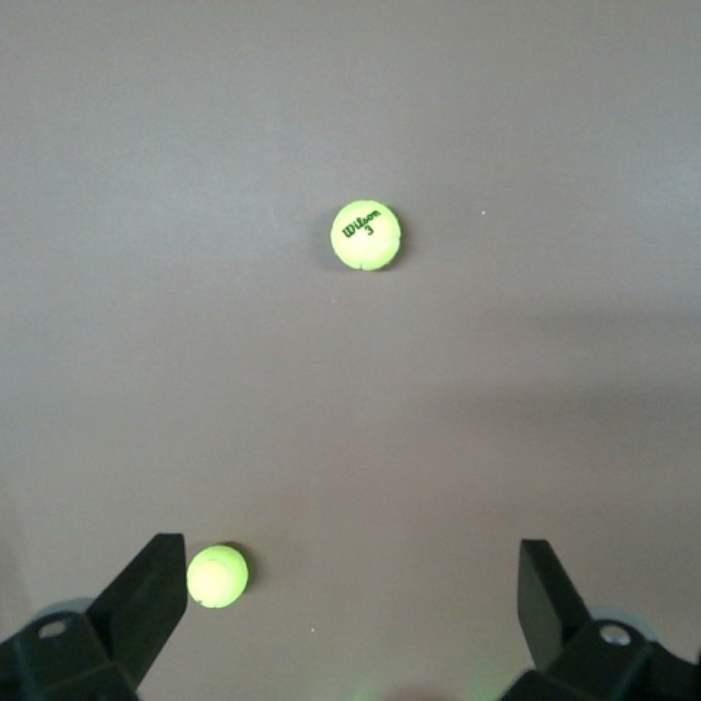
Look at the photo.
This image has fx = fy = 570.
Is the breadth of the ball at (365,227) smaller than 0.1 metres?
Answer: yes
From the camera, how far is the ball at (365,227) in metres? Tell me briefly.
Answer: From the lens, the ball at (365,227) is about 0.544 metres away.
